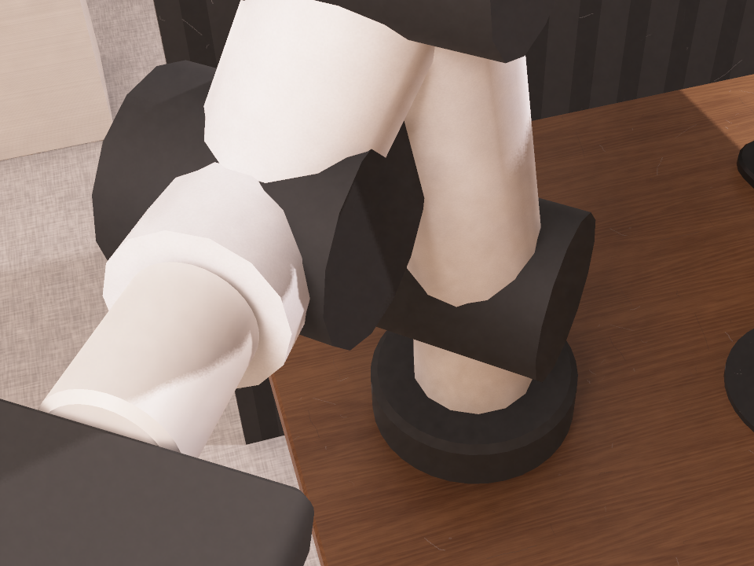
(1) what is distance of the surface at column 339, row 438 to the camera
Measure in mm.
Solution: 645
(2) The surface at column 342, row 168 or the surface at column 535, row 264: which one is farther away from the camera?
Solution: surface at column 535, row 264
(3) i need the depth for the surface at column 753, row 31
Measure in mm.
Solution: 1217
(4) What's the depth of the surface at column 391, row 391 in this frame? Measure in mm.
Solution: 623
